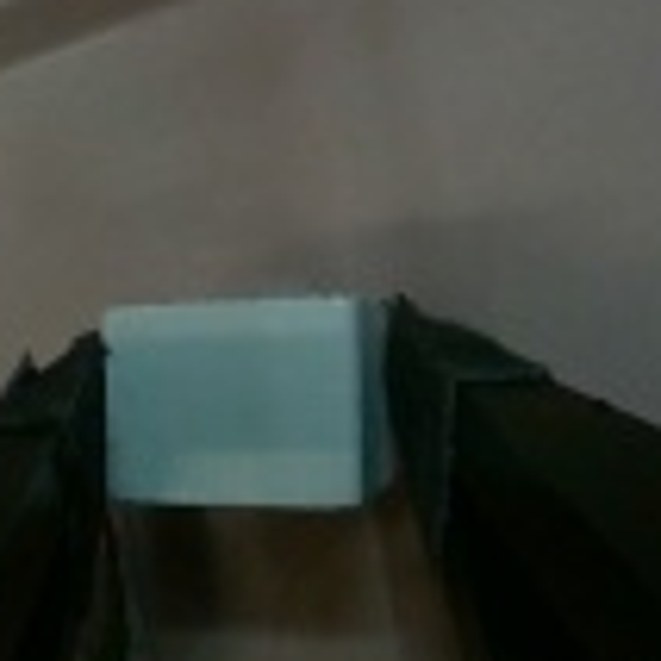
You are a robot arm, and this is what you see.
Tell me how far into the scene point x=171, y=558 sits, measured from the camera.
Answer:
0.183 m
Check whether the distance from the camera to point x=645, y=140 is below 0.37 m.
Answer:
yes
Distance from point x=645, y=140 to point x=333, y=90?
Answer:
0.052 m
